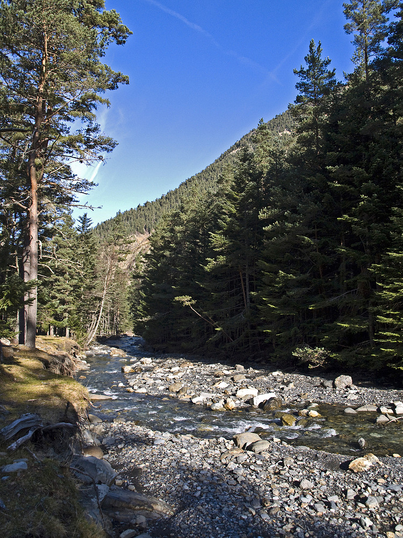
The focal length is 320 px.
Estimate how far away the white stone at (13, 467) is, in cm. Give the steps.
Edge pixels: (0, 470), (27, 464)
True size ≈ 37.5 cm
Size in pixels = sqrt((27 - 0)^2 + (470 - 464)^2) = 28 px
Depth = focal length * true size / size in pixels = 320 * 37.5 / 28 = 428.6 cm
